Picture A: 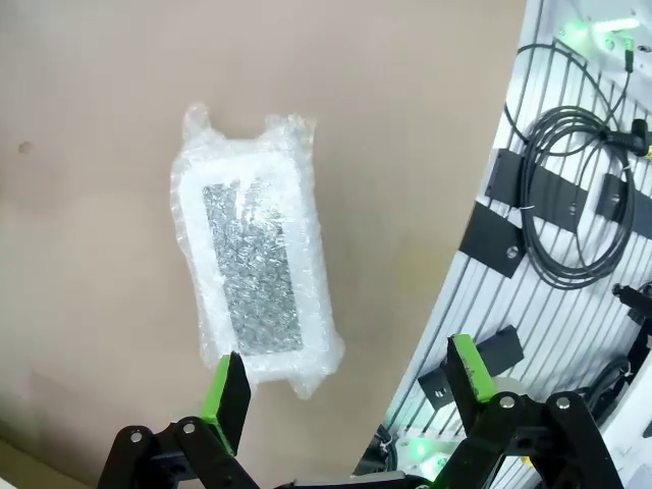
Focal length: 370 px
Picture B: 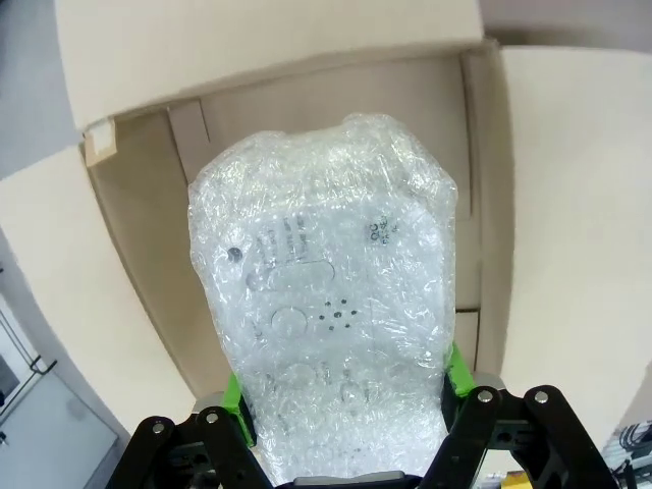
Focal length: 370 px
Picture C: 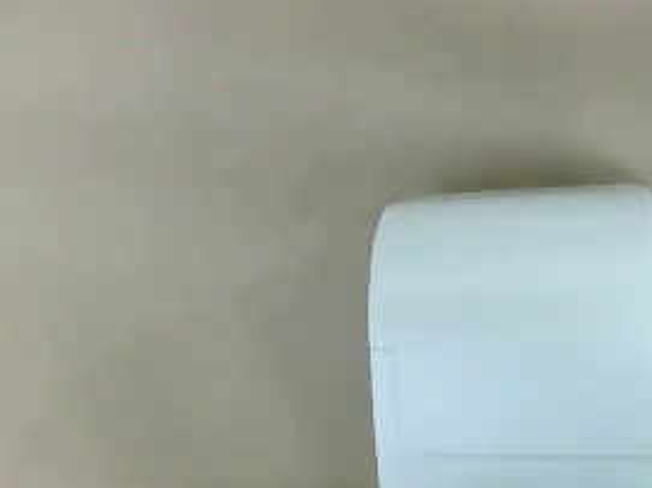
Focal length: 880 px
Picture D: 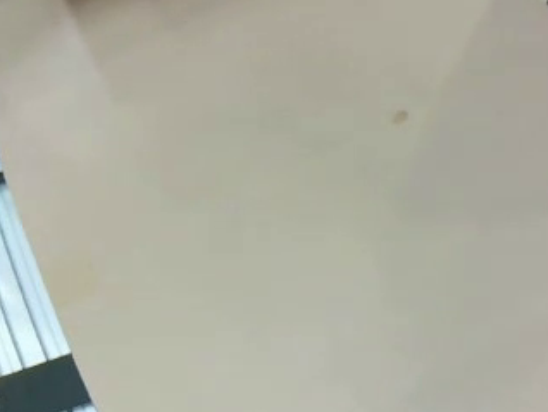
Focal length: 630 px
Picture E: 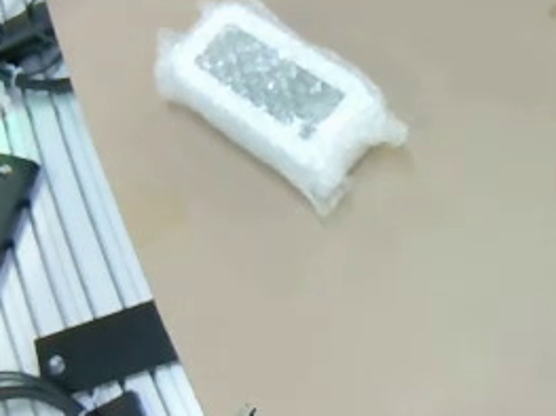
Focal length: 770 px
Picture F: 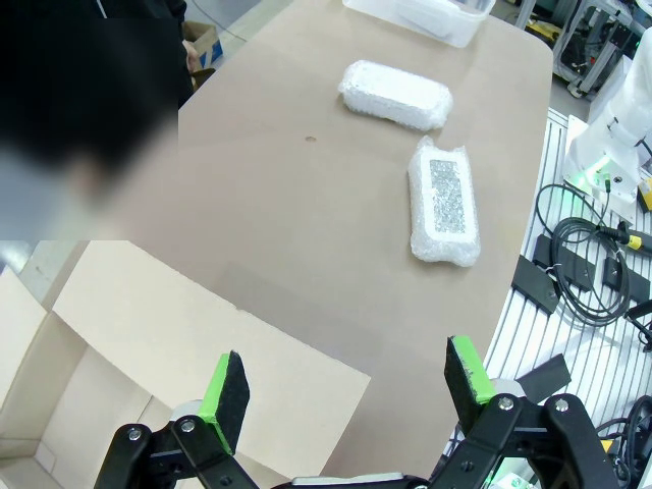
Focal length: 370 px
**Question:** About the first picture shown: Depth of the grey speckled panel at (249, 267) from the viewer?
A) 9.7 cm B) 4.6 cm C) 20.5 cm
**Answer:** C) 20.5 cm

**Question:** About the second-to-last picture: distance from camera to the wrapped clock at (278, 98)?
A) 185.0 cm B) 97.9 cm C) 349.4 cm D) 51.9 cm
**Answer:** D) 51.9 cm

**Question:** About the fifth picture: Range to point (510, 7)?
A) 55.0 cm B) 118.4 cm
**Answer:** A) 55.0 cm

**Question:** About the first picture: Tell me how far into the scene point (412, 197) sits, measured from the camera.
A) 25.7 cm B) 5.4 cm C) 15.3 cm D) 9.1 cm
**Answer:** A) 25.7 cm

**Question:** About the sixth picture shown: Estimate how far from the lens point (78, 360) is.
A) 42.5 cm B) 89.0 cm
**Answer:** A) 42.5 cm

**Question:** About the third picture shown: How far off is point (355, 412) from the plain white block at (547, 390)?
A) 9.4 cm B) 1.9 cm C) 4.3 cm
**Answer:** A) 9.4 cm

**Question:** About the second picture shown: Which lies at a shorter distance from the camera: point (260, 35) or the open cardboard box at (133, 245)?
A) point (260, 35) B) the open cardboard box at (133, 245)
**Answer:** A) point (260, 35)

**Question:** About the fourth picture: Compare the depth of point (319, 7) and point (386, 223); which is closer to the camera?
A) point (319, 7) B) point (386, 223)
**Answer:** B) point (386, 223)

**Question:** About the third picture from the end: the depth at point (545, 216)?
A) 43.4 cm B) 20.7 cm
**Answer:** A) 43.4 cm

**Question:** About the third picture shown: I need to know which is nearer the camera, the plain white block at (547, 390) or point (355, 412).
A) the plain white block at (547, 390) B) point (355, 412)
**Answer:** A) the plain white block at (547, 390)

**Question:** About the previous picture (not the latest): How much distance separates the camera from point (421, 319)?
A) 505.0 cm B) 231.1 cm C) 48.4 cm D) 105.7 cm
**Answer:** C) 48.4 cm

